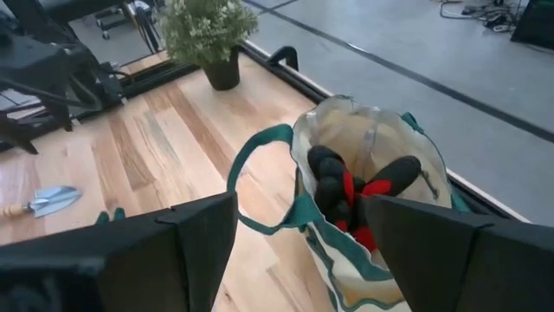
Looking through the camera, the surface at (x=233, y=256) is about 14.1 inches away.
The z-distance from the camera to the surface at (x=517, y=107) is 69.0 inches.
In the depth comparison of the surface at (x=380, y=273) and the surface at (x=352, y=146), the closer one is the surface at (x=380, y=273).
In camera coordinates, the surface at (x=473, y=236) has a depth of 2.4 inches.
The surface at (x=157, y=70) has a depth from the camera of 27.7 inches.
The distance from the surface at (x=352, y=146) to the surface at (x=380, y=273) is 7.5 inches.
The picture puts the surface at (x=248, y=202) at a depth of 16.3 inches.
